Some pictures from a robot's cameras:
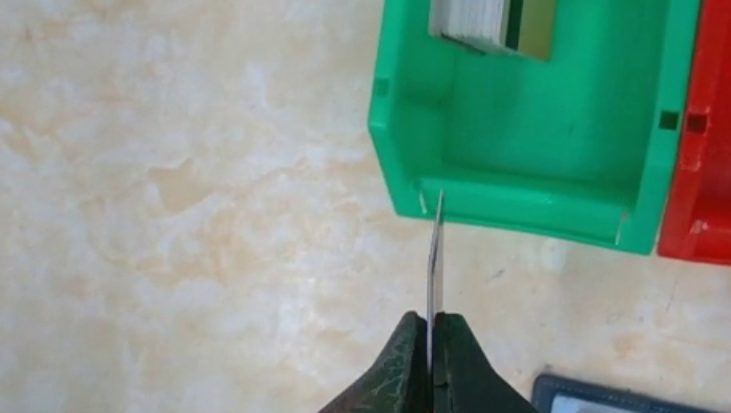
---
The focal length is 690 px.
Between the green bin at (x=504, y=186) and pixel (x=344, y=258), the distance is eleven centimetres.
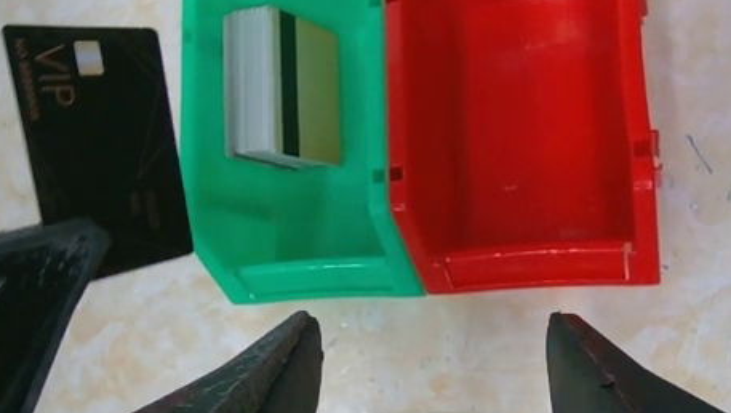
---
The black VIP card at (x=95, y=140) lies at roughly twenty-four centimetres from the camera.
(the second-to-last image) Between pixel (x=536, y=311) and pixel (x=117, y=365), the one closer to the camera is pixel (x=536, y=311).
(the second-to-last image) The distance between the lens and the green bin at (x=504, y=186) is thirty centimetres.
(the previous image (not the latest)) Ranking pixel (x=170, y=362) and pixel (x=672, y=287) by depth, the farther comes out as pixel (x=170, y=362).
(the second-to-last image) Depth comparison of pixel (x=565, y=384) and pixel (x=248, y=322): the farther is pixel (x=248, y=322).
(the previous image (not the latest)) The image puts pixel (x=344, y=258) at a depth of thirty-eight centimetres.
